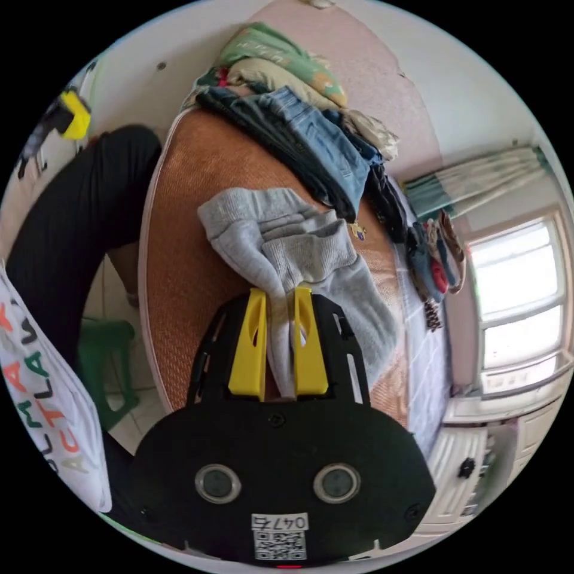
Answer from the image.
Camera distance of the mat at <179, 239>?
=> 21.0 cm
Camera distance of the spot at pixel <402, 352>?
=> 62.8 cm
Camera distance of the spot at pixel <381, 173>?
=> 58.0 cm
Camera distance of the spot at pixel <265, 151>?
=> 32.5 cm
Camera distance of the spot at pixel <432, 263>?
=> 74.5 cm
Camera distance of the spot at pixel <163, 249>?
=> 19.6 cm
